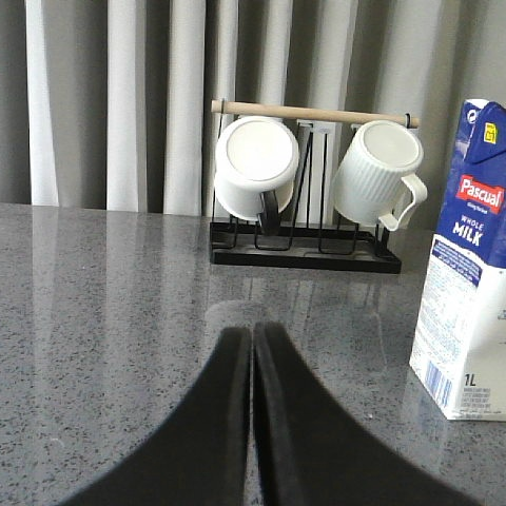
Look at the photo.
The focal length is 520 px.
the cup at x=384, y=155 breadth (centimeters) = 9.6
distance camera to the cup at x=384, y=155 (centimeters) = 54.0
